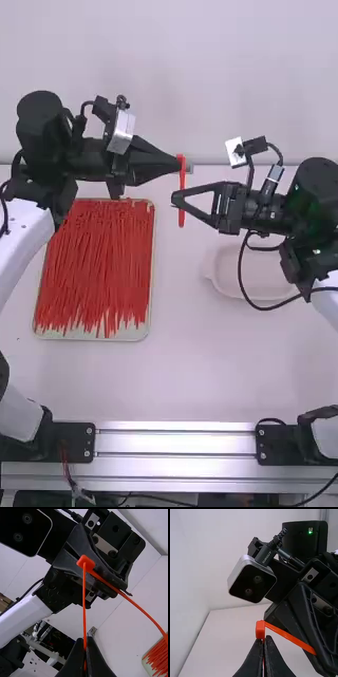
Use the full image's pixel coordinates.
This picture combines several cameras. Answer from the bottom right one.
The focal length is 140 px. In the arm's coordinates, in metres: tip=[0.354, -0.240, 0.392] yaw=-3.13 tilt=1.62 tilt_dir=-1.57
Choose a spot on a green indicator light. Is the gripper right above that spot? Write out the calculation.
Green indicator light: pixel (309, 532)
Where the gripper would land: (264, 643)
Offset right in the picture: about 0.079 m
Offset up in the picture: about 0.149 m
Picture right, in the arm's axes = (cos(yaw), sin(yaw)) = (cos(-3.13), sin(-3.13)) = (-1.000, -0.012)
Picture up, in the arm's axes = (-sin(yaw), cos(yaw)) = (0.012, -1.000)
Move = offset right * picture right + offset up * picture up = 0.079 * (-1.000, -0.012) + 0.149 * (0.012, -1.000) = (-0.077, -0.150) m
Goal = tip + move = (0.354, -0.240) + (-0.077, -0.150) = (0.277, -0.390) m
Distance to move = sqrt((-0.077)^2 + (-0.150)^2) = 0.169 m
Lined up (within 0.02 m)? 0.169 >= 0.02, so no
